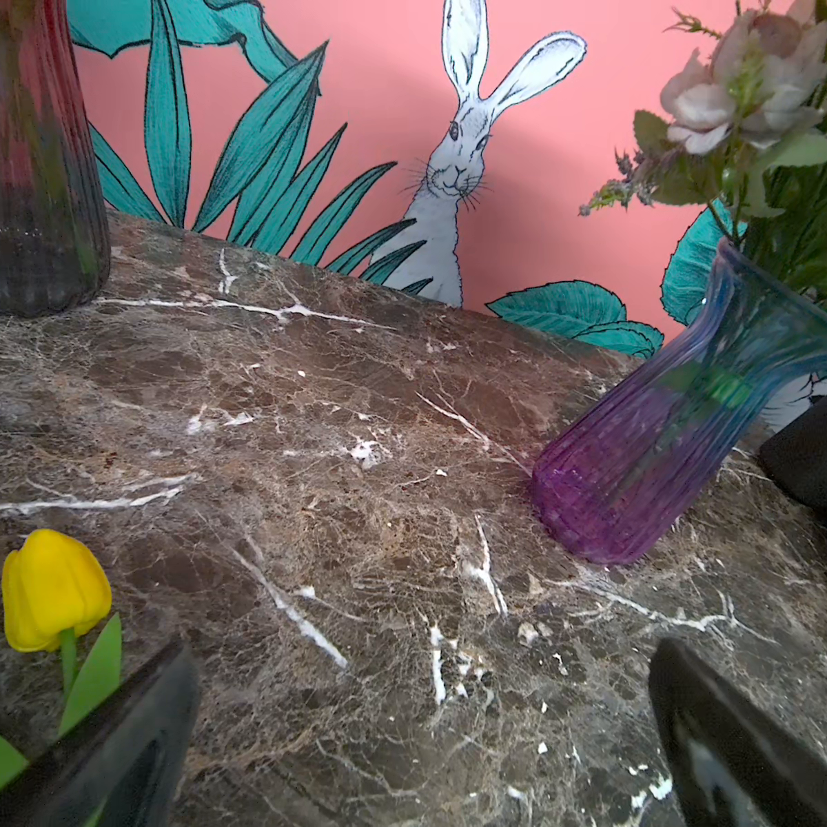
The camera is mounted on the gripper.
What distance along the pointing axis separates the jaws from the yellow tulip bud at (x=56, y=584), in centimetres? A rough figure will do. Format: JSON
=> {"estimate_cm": 7}
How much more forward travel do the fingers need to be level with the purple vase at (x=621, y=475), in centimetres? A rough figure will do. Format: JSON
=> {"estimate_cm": 20}
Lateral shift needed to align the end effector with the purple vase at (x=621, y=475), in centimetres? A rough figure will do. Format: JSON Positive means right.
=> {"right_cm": 14}
